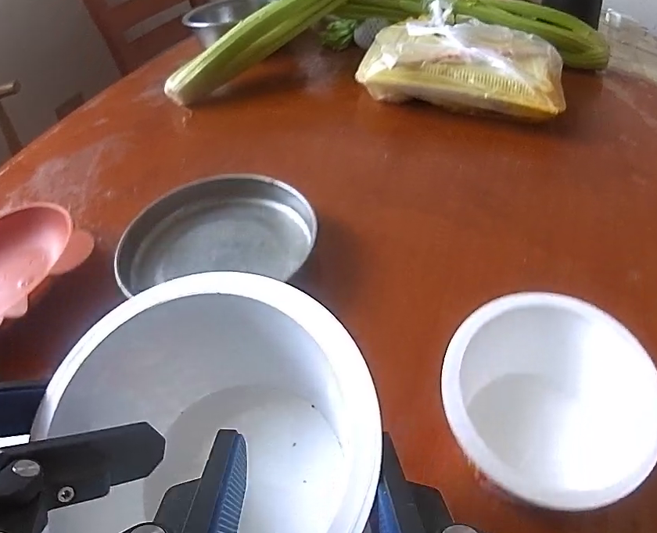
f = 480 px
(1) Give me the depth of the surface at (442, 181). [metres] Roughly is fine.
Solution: Approximately 0.38 m.
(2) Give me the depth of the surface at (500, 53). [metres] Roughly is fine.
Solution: Approximately 0.46 m.
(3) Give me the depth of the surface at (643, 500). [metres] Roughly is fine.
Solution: Approximately 0.19 m.
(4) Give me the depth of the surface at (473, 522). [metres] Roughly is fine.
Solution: Approximately 0.19 m.
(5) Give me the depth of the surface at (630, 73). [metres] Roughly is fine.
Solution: Approximately 0.60 m.
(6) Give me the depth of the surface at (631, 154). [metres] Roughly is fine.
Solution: Approximately 0.42 m.
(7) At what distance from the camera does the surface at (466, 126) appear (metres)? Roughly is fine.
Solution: Around 0.45 m.
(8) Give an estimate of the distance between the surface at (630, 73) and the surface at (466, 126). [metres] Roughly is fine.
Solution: Somewhere around 0.40 m.
